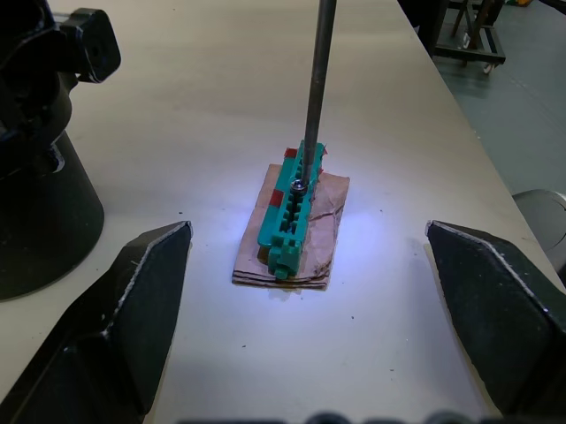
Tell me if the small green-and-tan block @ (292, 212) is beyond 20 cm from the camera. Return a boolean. false
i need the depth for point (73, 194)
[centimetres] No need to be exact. 10
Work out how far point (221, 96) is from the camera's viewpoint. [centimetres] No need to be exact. 17
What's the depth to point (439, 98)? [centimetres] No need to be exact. 18
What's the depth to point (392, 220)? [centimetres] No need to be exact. 12
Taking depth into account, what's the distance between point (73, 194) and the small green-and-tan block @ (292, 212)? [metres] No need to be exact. 0.06
